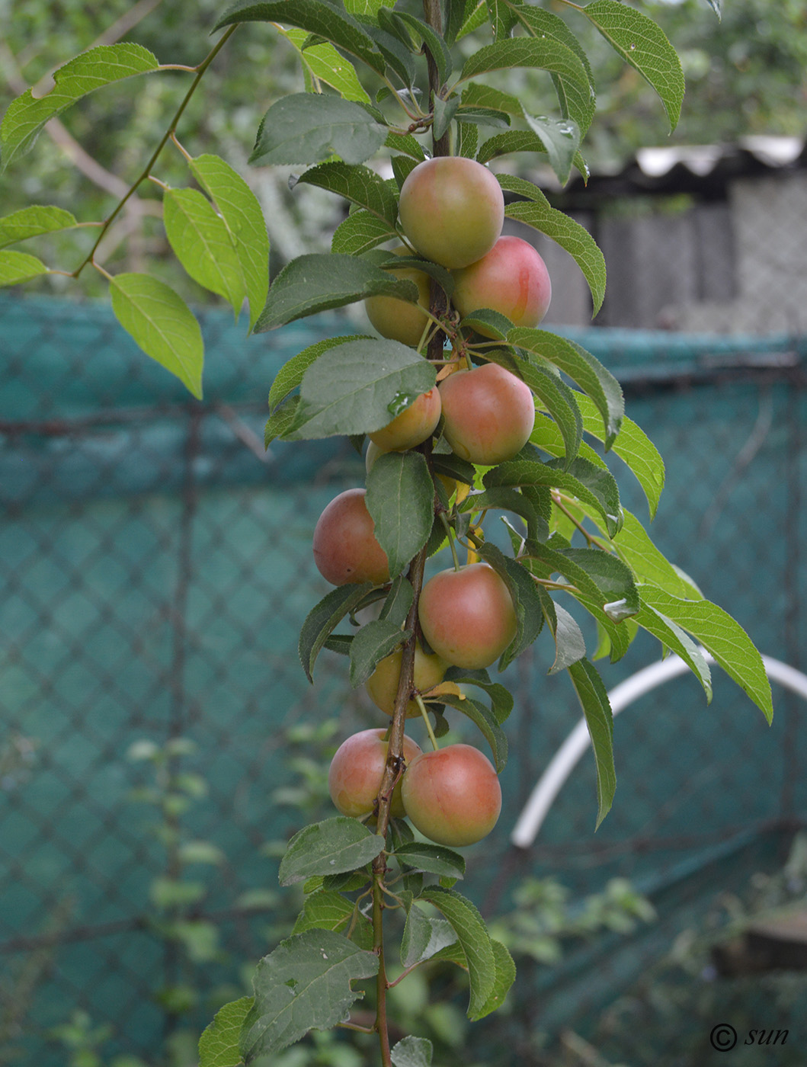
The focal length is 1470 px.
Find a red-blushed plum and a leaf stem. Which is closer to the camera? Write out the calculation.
Red-blushed plum: at (452, 209), depth ≈ 49.7 cm
Leaf stem: at (159, 145), depth ≈ 58.9 cm
Comparison: 49.7 < 58.9
Closer: red-blushed plum
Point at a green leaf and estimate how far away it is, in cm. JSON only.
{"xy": [239, 225], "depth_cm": 62.3}
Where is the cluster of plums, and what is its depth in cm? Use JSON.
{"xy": [478, 440], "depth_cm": 50.7}
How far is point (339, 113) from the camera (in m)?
0.480
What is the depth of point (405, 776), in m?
0.530
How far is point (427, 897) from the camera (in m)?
0.522
